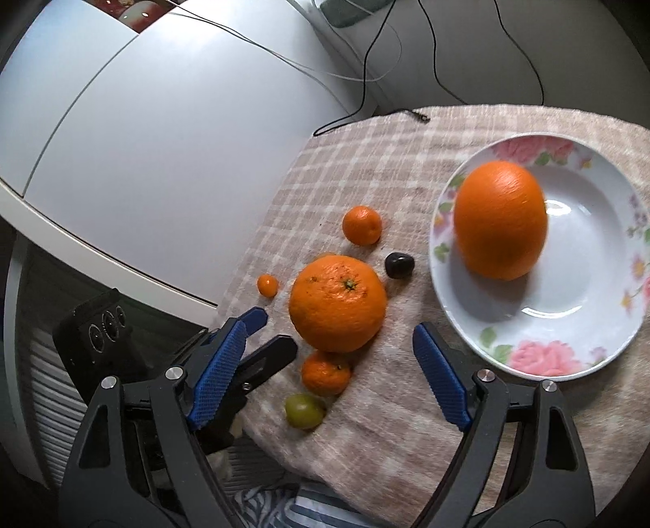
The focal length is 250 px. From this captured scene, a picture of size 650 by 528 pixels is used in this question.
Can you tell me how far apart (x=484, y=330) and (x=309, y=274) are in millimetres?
124

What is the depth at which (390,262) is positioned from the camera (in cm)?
19.2

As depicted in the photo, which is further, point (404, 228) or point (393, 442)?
point (404, 228)

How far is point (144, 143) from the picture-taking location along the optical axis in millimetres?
269

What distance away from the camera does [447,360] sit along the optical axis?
80 millimetres

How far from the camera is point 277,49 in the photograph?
36.5 cm

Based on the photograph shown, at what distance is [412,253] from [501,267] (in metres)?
0.094

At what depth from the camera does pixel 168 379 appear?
0.211ft

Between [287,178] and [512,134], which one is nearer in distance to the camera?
[512,134]

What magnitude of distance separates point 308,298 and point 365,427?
11.1cm

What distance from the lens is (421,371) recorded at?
0.155 metres

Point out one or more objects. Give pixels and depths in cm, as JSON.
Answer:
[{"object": "large orange", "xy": [337, 303], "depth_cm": 16.4}]

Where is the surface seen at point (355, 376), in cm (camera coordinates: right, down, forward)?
(2.3, 9.6, 18.5)

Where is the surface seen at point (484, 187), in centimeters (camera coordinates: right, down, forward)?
(8.9, -3.9, 11.7)

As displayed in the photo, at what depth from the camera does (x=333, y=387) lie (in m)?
0.171

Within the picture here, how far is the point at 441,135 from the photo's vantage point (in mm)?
237

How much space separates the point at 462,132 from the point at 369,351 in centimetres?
24.3

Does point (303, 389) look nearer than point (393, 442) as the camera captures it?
No
